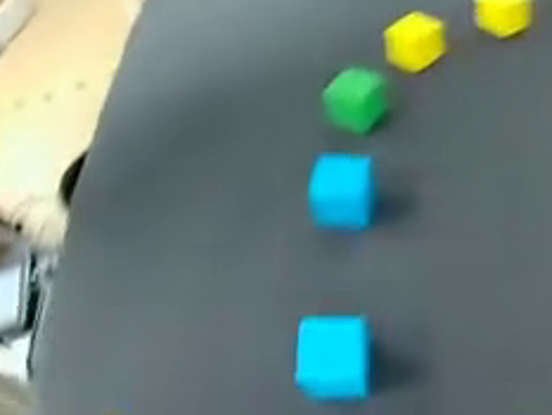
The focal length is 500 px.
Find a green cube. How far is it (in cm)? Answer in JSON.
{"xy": [356, 96], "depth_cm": 31.7}
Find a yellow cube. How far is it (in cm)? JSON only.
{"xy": [415, 41], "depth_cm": 34.8}
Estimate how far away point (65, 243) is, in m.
0.335
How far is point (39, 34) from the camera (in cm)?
232.9
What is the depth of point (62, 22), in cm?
232.6
